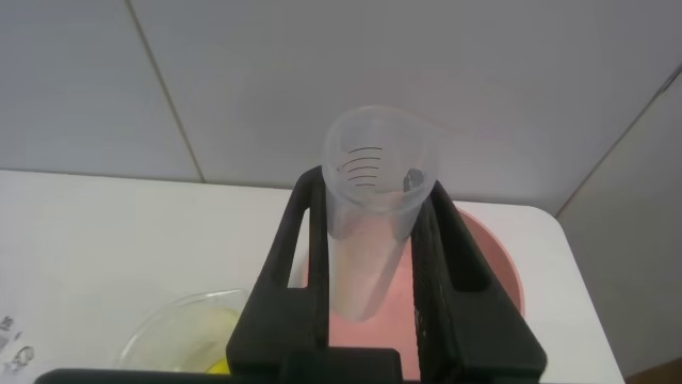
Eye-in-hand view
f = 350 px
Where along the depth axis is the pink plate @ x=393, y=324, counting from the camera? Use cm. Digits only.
27.9
